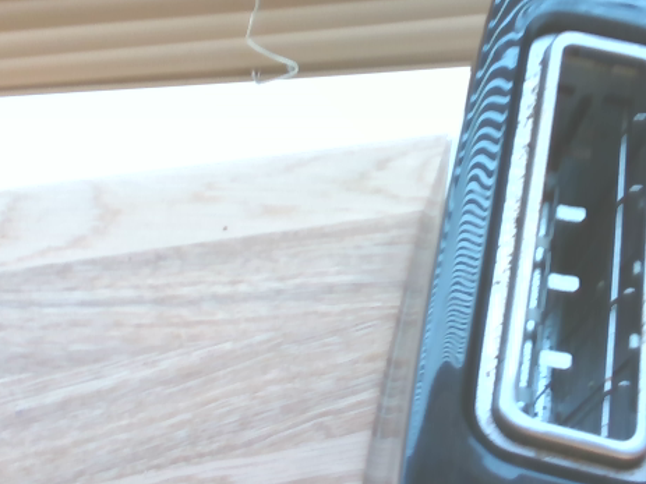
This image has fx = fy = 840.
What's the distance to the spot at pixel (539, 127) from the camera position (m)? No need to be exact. 0.25 metres
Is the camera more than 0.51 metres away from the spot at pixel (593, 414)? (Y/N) N
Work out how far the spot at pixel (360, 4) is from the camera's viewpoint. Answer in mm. 420 millimetres
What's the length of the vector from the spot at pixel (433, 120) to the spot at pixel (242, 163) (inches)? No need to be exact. 4 inches
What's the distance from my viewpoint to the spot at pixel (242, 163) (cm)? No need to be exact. 42 centimetres
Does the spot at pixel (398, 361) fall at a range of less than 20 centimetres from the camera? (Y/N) N
